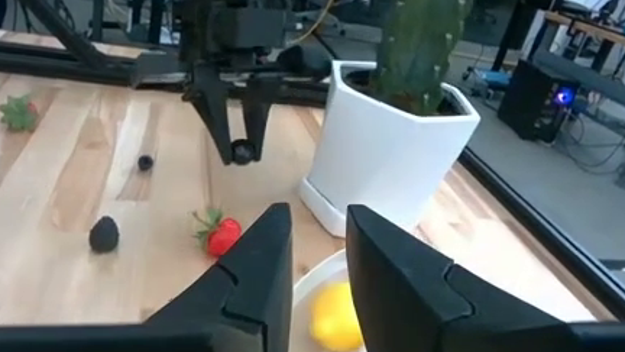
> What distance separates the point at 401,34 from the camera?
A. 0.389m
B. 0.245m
A.
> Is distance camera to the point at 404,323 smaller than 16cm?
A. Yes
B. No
A.
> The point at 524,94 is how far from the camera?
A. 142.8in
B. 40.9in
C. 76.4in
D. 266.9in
A.
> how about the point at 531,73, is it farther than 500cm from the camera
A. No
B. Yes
A.
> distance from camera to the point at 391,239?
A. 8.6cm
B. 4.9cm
A.
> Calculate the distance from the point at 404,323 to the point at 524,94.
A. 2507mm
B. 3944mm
B.
